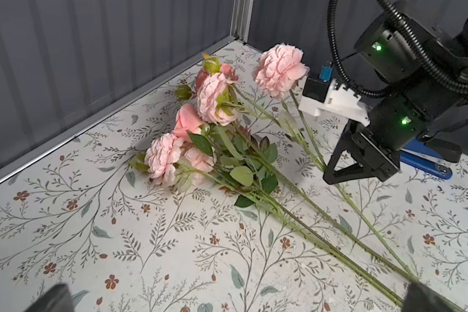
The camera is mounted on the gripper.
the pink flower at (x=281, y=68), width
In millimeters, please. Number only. 72
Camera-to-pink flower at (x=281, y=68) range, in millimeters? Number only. 453
